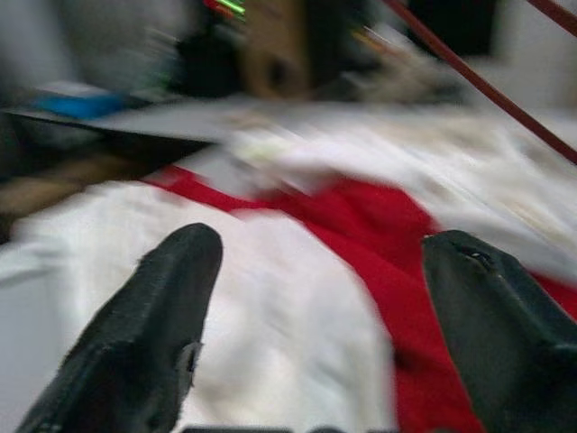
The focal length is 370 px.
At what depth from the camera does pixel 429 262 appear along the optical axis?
0.099 meters

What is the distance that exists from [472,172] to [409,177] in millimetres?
77

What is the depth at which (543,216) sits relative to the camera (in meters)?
0.369

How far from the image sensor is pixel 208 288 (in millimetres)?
96

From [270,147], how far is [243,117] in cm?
45.7

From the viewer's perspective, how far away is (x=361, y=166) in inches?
16.51

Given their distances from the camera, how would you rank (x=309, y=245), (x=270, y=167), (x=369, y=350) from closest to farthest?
(x=369, y=350) < (x=309, y=245) < (x=270, y=167)

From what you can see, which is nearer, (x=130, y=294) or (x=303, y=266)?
(x=130, y=294)

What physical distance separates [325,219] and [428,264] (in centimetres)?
28.1

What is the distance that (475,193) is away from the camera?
38.1 centimetres

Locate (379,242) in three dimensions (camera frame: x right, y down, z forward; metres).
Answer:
(0.081, 0.022, 0.334)

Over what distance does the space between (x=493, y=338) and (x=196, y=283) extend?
0.063 meters

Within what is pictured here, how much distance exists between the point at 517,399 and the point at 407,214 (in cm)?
29.3

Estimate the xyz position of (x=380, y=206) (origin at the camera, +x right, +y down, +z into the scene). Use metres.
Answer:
(0.090, -0.012, 0.365)

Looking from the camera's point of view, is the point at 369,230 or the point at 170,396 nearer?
the point at 170,396

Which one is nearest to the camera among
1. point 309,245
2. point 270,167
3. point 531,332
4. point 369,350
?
point 531,332

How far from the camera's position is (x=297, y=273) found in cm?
29.8

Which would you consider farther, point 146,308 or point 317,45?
point 317,45

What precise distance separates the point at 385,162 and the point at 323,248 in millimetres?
155

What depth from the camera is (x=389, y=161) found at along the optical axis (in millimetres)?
421

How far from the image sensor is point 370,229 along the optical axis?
0.351 metres

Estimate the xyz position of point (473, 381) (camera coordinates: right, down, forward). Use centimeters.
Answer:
(3.9, 3.5, 7.7)

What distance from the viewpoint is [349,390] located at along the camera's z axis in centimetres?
23.1
